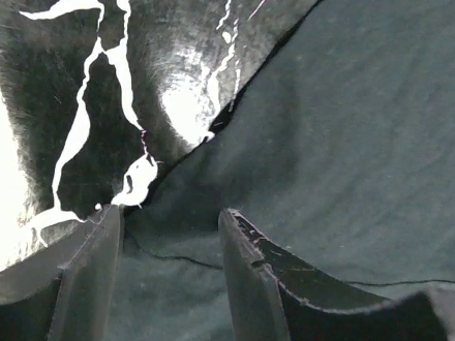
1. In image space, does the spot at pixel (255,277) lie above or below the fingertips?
below
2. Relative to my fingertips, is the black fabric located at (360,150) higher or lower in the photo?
higher
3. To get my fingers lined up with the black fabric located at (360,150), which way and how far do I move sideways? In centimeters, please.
right: 7.9
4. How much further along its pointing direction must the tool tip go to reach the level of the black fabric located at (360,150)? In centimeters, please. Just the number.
3.1
